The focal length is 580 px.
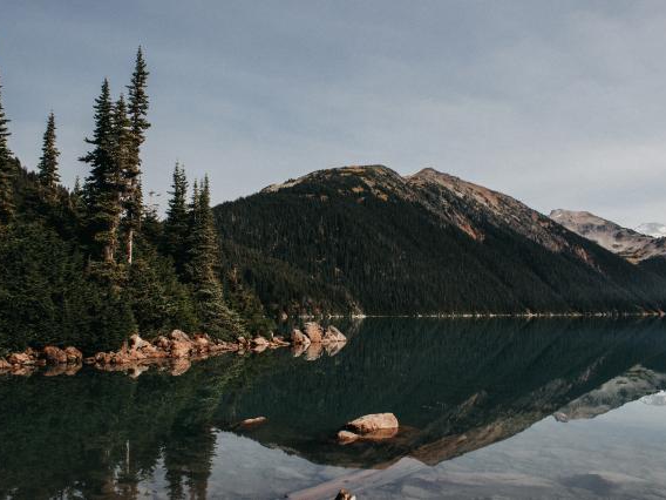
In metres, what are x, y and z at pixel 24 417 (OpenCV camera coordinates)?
(-17.20, 9.30, 32.14)

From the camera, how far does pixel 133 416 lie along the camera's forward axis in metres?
34.0

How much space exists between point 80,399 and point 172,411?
7.05 metres

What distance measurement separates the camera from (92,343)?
57.9 meters

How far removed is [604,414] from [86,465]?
115ft

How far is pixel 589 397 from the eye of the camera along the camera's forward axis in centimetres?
4977

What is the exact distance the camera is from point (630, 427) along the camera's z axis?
37610 mm

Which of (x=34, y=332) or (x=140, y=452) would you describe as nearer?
(x=140, y=452)

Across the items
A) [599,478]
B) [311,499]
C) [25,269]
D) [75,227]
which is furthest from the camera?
[75,227]

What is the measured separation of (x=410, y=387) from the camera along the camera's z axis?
170ft

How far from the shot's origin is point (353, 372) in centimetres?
6172

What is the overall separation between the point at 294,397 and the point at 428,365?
96.5ft

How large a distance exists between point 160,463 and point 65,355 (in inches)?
1462

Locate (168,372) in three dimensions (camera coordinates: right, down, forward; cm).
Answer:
(-1522, 1132, 5347)

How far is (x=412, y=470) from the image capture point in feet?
80.2

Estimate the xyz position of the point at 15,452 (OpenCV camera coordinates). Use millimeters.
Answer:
(-13598, 8673, 24741)

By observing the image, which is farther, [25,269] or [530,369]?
[530,369]

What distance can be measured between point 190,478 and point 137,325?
45.4 m

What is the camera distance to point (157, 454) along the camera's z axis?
25.0 m

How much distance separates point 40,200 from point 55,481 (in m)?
56.0

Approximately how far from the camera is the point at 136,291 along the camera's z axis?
63.7 metres

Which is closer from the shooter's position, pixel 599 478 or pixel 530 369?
pixel 599 478

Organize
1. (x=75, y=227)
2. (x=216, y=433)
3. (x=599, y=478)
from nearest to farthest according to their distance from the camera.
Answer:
(x=599, y=478), (x=216, y=433), (x=75, y=227)
